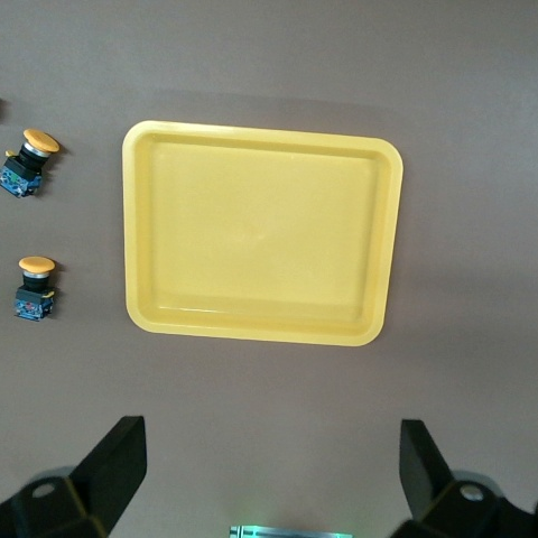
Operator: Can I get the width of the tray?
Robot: ~336 millimetres
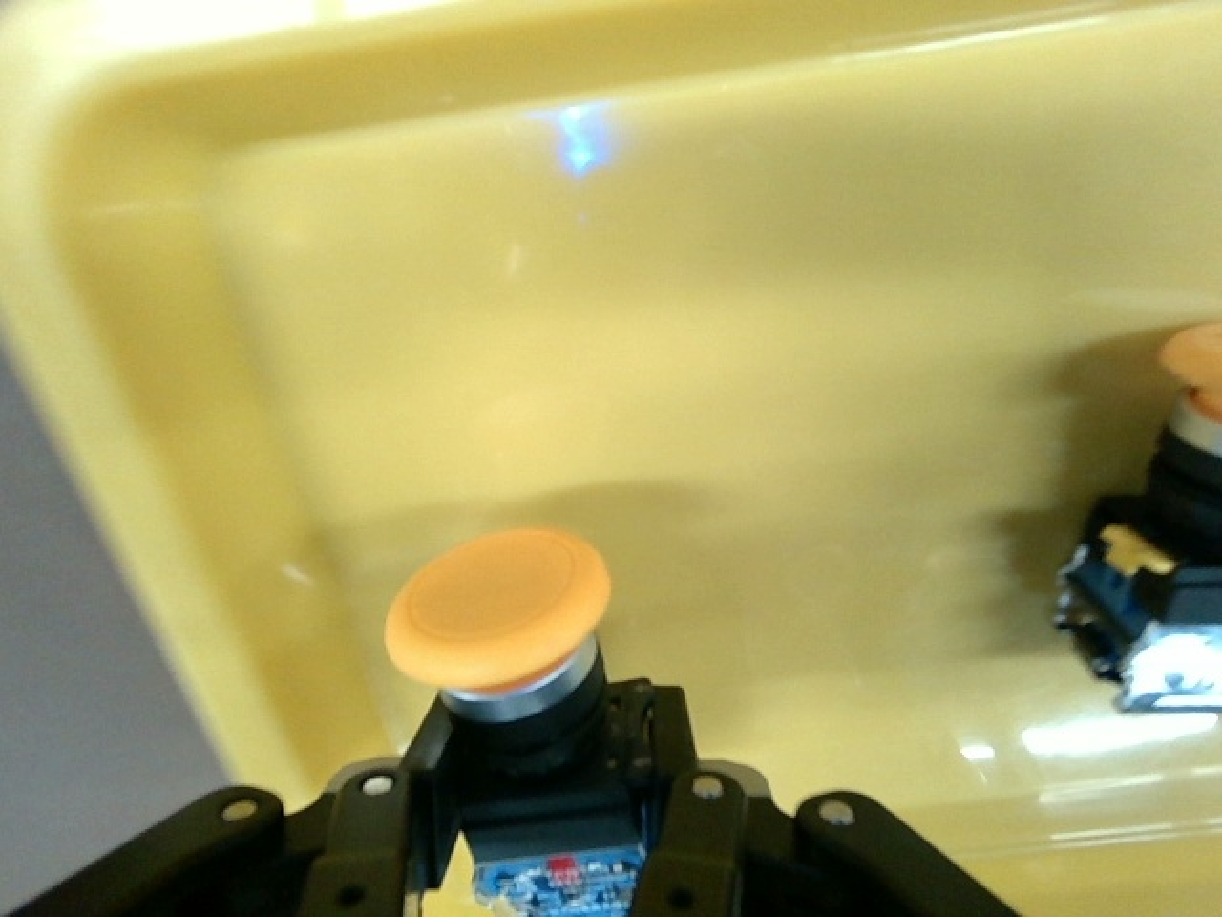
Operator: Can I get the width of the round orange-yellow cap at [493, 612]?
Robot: ~39 millimetres
